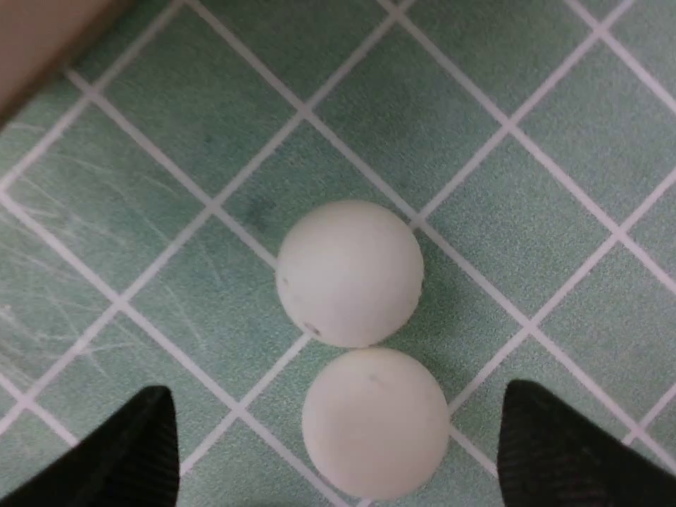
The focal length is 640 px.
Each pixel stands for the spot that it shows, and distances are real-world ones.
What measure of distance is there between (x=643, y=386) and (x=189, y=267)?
0.145 meters

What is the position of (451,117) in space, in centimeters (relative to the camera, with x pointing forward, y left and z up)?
(19.5, -3.4, 4.1)

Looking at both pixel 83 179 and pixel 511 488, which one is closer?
pixel 511 488

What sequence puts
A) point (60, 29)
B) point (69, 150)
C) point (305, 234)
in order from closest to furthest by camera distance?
point (60, 29), point (305, 234), point (69, 150)

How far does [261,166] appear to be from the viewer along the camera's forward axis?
190 mm

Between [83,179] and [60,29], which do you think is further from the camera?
[83,179]

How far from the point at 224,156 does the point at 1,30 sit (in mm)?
93

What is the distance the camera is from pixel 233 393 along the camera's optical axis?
192 mm

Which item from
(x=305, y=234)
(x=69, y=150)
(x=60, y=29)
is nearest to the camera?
(x=60, y=29)

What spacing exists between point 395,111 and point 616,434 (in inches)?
4.79

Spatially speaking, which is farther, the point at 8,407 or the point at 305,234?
the point at 8,407

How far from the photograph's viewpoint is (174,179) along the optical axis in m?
0.188

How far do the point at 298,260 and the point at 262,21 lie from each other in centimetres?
7.7

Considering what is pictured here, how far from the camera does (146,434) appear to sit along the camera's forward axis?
9.7cm

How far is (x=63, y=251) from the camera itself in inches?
7.35

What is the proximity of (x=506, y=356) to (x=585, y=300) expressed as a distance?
0.098ft

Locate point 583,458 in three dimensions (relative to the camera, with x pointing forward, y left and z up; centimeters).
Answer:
(8.7, -3.3, -2.8)

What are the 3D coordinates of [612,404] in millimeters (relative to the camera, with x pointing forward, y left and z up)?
(202, -85, -47)

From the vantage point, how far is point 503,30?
19.5 centimetres

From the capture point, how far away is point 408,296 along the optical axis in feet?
0.536

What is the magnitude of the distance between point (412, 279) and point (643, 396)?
9.4 centimetres

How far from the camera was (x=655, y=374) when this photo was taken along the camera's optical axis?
0.202 metres

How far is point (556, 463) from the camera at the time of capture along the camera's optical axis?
94 millimetres
